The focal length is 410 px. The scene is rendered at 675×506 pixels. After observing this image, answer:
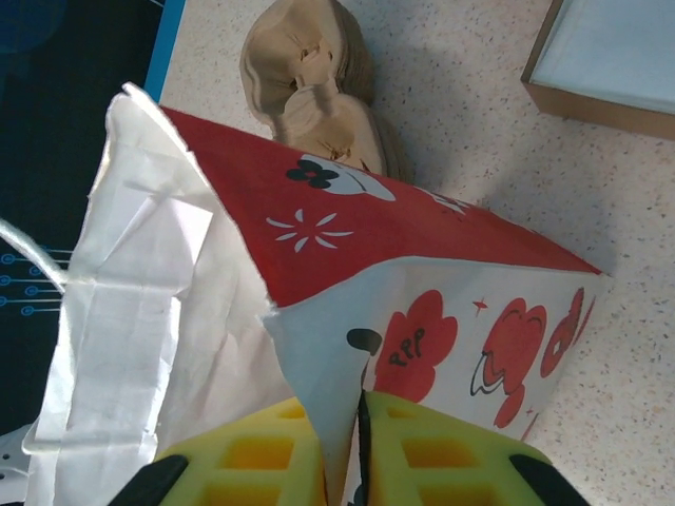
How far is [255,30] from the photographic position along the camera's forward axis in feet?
1.193

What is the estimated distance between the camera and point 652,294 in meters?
0.253

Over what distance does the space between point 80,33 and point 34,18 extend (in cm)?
5.5

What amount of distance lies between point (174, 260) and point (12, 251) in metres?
0.642

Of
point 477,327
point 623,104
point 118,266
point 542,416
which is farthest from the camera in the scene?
point 542,416

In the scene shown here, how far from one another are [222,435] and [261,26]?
0.376m

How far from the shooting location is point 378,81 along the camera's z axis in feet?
1.267

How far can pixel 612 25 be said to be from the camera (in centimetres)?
23.6

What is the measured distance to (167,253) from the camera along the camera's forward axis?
167 millimetres

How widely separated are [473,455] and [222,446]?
40mm

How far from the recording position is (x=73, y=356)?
0.171 meters

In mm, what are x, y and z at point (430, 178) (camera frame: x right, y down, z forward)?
(77, -66, 348)

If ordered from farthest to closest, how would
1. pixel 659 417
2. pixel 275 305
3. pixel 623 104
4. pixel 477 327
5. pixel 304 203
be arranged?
1. pixel 659 417
2. pixel 623 104
3. pixel 477 327
4. pixel 304 203
5. pixel 275 305

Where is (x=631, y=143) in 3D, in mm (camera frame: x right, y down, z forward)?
(189, -73, 264)

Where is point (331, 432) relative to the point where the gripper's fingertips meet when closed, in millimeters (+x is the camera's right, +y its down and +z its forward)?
(-3, -3, -20)

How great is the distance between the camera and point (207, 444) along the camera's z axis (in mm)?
67

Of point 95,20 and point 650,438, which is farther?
point 95,20

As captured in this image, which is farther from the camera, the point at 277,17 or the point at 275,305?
the point at 277,17

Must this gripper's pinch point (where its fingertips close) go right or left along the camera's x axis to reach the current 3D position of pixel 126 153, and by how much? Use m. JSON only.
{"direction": "left", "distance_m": 0.079}

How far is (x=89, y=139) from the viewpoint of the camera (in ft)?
2.144

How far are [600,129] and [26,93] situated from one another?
69.9cm

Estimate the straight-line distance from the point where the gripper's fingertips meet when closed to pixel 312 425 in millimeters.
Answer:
25

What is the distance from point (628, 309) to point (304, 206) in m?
0.258

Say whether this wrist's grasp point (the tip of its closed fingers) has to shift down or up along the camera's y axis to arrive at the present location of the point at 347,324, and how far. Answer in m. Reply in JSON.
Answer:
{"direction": "up", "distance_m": 0.022}

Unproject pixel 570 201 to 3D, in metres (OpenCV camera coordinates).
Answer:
(0.160, -0.038, 0.284)

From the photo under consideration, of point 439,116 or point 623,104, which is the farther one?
point 439,116

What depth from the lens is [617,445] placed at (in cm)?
25.9
